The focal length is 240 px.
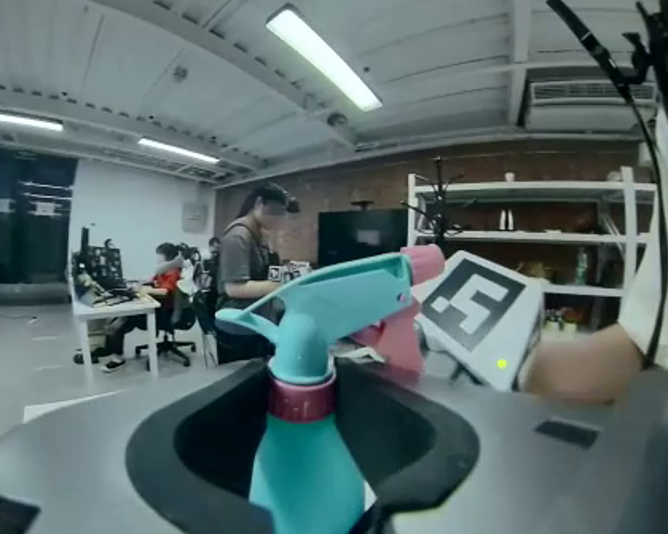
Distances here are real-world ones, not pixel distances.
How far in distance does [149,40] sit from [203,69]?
59.3 cm

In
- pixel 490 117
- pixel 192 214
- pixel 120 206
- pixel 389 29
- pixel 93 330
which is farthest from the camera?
pixel 192 214

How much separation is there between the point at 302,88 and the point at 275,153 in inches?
79.95

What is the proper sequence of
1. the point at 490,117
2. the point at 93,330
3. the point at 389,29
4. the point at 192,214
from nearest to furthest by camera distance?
the point at 389,29 → the point at 93,330 → the point at 490,117 → the point at 192,214

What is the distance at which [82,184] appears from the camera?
2.80m

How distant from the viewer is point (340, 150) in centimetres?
335.7

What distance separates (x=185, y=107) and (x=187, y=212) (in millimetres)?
2803

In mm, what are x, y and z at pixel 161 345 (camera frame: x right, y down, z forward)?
(-1784, 877, 2125)

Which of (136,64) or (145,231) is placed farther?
(145,231)

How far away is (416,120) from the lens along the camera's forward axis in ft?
8.96

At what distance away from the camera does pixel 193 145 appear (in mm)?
3103

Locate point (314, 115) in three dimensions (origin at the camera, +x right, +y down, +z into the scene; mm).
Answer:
(-171, -1667, 2352)

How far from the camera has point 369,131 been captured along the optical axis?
10.175 feet

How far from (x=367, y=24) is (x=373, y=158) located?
192.1cm

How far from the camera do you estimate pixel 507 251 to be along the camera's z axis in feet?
7.62

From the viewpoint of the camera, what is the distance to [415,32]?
4.453ft

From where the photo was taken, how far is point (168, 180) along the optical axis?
13.530ft

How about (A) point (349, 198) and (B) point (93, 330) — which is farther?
(A) point (349, 198)

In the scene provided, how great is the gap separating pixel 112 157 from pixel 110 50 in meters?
2.79

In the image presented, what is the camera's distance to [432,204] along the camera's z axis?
8.815ft

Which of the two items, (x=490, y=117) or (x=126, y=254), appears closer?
(x=490, y=117)

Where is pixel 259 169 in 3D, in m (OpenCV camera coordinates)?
(-1.396, -1.851, 4.185)

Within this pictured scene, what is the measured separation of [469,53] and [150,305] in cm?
329.5
